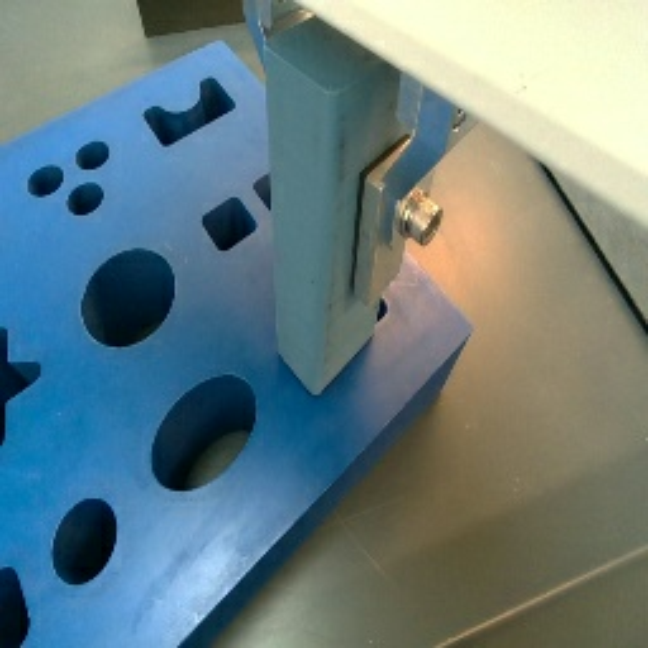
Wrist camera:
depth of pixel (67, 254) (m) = 0.197
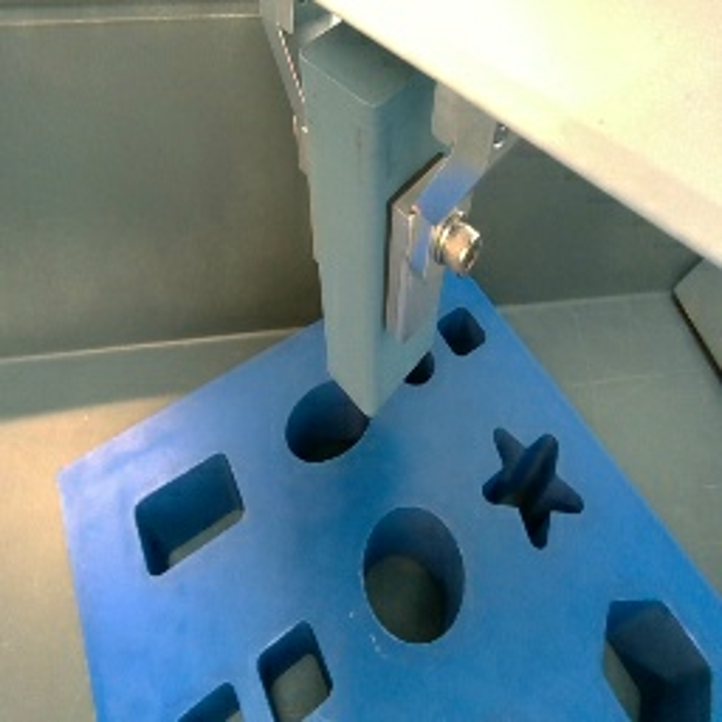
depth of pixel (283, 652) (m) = 0.180
